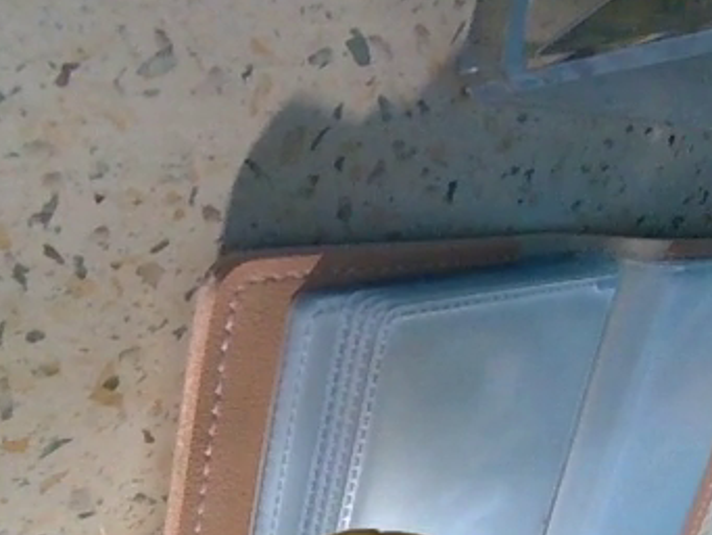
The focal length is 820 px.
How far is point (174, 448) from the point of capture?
0.352ft

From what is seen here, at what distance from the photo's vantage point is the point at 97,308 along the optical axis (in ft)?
0.304

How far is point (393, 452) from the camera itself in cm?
11.7

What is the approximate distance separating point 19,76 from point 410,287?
0.056m

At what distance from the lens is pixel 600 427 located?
0.525 ft

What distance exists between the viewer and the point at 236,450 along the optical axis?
0.341 feet

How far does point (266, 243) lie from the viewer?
105 millimetres

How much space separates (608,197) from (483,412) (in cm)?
5.0

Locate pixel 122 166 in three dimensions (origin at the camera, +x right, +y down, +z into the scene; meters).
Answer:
(-0.025, -0.011, 0.089)

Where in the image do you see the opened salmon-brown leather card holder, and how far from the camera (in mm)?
[472, 404], 125 mm

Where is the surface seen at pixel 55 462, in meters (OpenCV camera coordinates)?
(-0.036, 0.023, 0.097)

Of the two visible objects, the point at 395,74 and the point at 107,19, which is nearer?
the point at 107,19

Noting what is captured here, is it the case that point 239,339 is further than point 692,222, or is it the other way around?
point 692,222

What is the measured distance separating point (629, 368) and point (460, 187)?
5.8cm

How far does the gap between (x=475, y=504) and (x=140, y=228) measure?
0.078 m

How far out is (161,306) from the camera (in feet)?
0.322

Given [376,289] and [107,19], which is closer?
[107,19]

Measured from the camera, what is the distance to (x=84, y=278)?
0.297 ft
